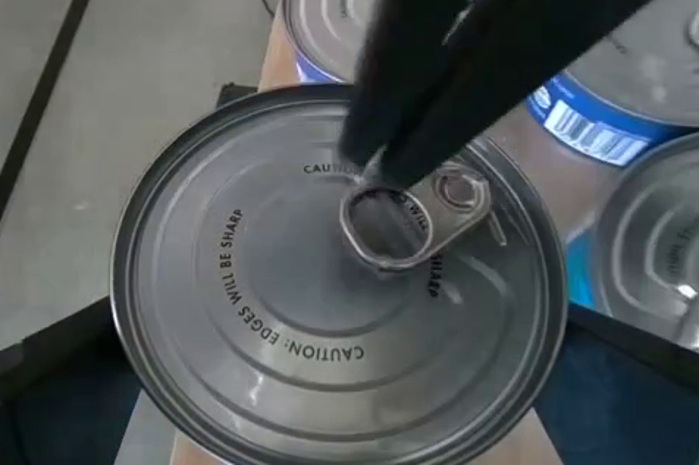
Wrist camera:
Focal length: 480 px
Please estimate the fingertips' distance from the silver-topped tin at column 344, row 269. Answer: Approximately 27 millimeters.
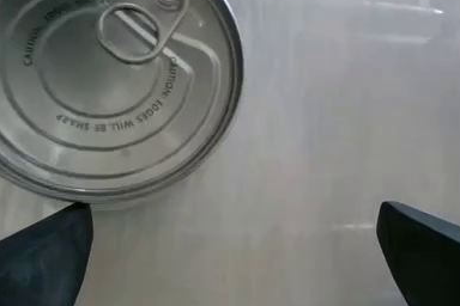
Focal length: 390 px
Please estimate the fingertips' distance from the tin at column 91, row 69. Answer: Approximately 64 millimeters.
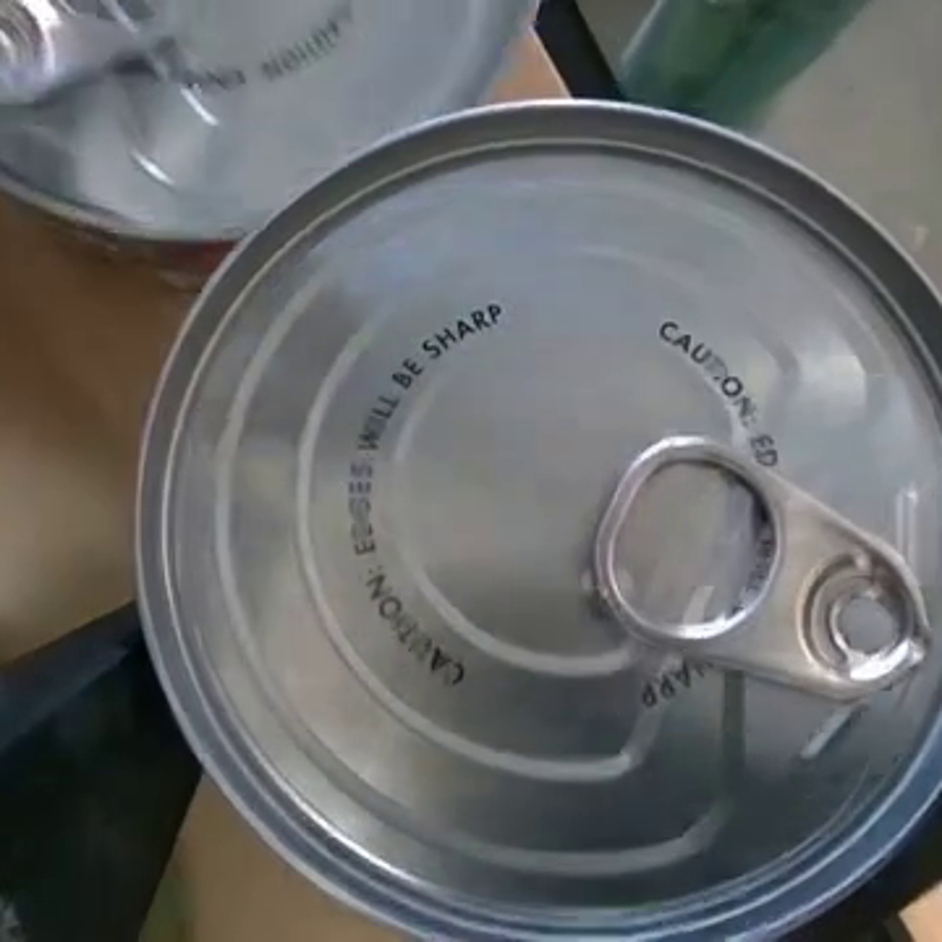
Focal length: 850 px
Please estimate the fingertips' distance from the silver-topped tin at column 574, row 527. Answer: Approximately 33 millimeters.
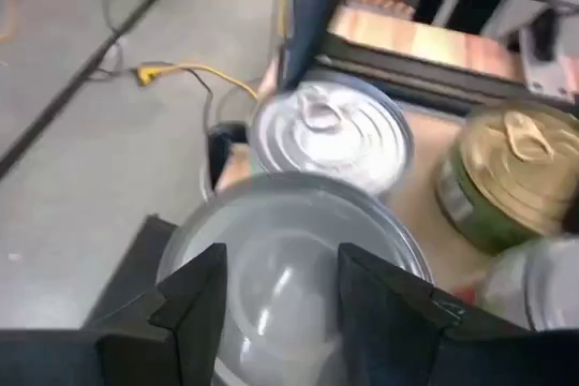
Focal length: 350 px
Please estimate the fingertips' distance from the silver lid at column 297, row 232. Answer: Approximately 9 millimeters.
